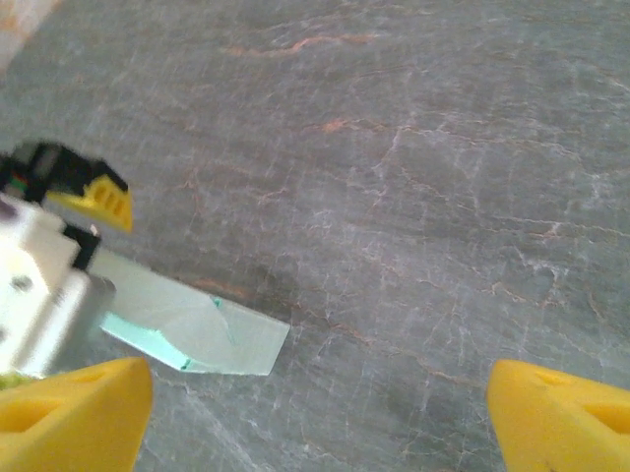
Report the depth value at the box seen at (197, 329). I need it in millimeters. about 201mm
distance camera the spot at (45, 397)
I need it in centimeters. about 7.1cm
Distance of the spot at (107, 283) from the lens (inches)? about 6.4in
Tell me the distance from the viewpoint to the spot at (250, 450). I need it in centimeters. about 27.3cm
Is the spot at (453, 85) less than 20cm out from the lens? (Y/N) N
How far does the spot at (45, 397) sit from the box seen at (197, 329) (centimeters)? about 13.2cm
